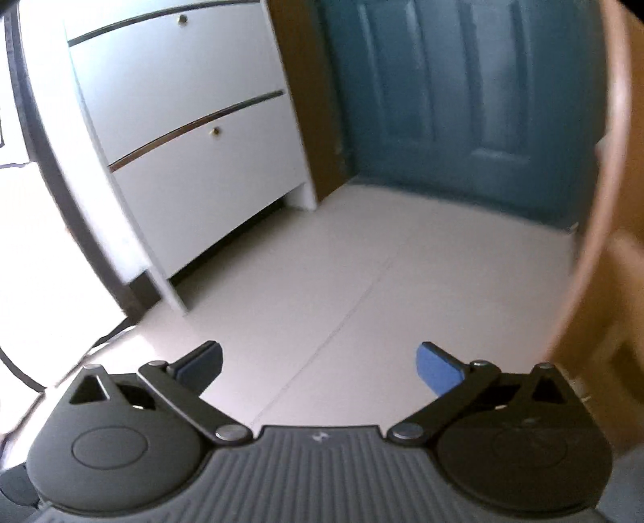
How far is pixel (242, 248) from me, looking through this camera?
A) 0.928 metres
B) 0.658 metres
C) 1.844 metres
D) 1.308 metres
A) 0.928 metres

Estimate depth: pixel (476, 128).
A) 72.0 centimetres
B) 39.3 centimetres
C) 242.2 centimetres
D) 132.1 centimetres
A) 72.0 centimetres

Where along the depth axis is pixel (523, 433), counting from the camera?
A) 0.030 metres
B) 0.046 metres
B) 0.046 metres

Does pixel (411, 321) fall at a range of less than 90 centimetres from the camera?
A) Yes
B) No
A) Yes

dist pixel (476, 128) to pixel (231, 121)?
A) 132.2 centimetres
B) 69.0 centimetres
B) 69.0 centimetres

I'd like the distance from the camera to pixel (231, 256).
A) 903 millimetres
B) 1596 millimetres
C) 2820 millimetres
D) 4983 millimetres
A) 903 millimetres

